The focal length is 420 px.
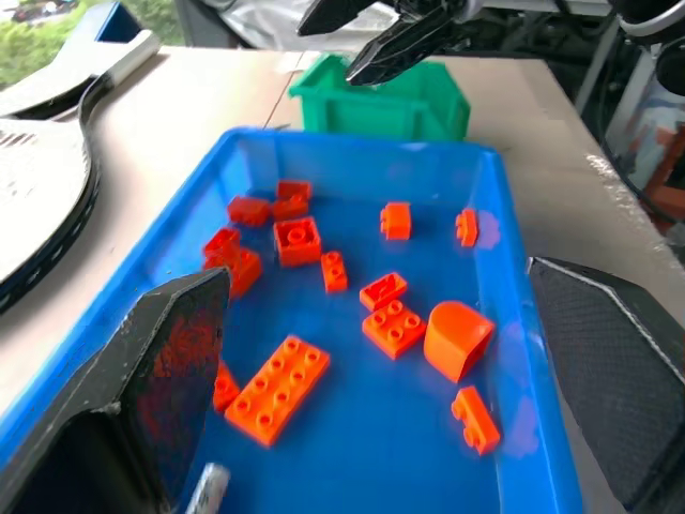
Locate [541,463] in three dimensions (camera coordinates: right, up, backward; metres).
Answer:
(0.078, -0.080, -0.165)

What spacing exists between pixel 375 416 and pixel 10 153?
1.501 ft

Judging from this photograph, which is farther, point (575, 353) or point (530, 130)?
point (530, 130)

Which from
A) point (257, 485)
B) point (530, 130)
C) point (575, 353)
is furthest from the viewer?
point (530, 130)

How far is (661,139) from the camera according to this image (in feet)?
3.712

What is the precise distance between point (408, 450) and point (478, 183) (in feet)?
0.694

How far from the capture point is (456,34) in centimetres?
29.4

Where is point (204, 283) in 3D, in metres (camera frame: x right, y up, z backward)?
(-0.028, -0.004, -0.084)

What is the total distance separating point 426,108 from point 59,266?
1.038ft

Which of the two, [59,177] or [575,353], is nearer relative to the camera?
[575,353]

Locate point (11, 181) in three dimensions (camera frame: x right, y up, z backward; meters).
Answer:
(-0.314, 0.076, -0.390)

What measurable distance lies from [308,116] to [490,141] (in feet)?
0.664

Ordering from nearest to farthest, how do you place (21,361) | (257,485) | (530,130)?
(257,485), (21,361), (530,130)

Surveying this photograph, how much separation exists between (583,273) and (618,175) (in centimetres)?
40.6

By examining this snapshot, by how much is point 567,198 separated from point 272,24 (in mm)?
771

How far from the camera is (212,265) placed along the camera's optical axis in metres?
0.289

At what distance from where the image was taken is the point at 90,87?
0.517 meters

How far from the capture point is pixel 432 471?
0.208 meters

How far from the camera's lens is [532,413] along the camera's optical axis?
0.585 feet

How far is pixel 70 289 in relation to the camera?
301mm

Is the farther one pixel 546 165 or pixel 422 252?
pixel 546 165

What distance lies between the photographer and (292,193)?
0.363m

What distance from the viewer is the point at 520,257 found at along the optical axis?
9.50 inches
